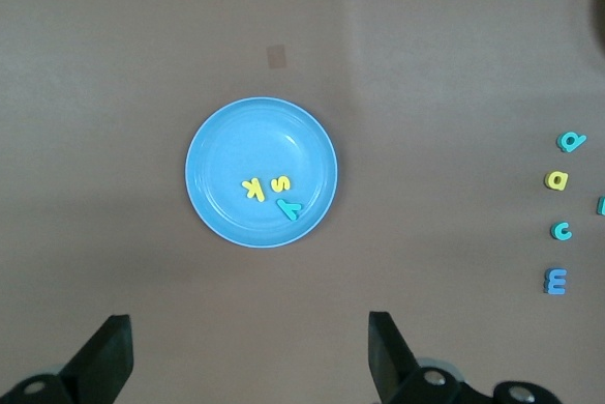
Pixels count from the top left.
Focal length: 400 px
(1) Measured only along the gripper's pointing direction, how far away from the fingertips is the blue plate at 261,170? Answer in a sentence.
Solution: In the gripper's forward direction, the gap from the tips to the blue plate at 261,170 measures 37.8 cm.
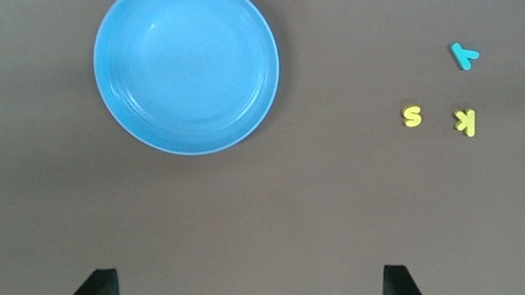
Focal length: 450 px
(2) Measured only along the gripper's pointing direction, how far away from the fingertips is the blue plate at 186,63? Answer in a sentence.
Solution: In the gripper's forward direction, the gap from the tips to the blue plate at 186,63 measures 34.1 cm.
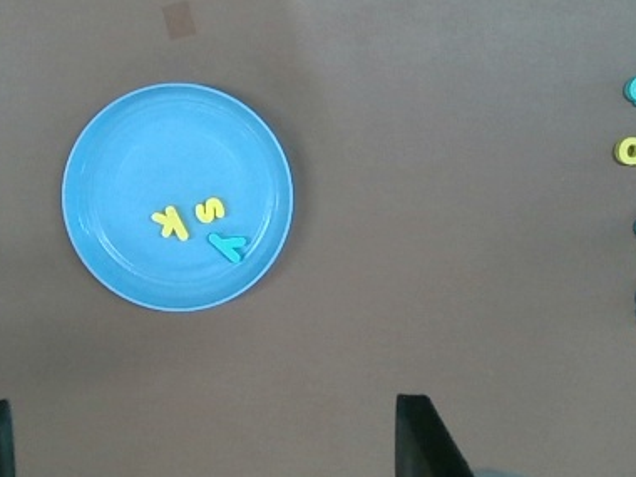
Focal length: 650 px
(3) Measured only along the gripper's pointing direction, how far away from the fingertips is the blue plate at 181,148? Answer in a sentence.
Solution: In the gripper's forward direction, the gap from the tips to the blue plate at 181,148 measures 41.0 cm.
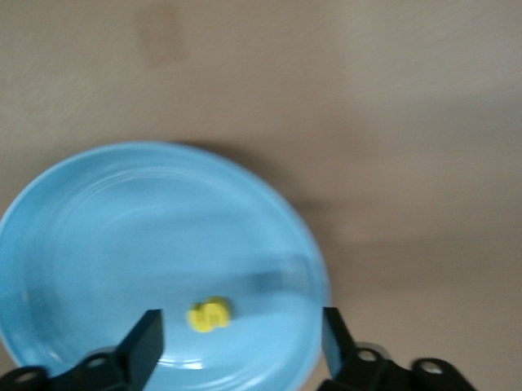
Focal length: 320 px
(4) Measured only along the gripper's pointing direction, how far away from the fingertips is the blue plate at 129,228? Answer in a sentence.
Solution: In the gripper's forward direction, the gap from the tips to the blue plate at 129,228 measures 2.8 cm.
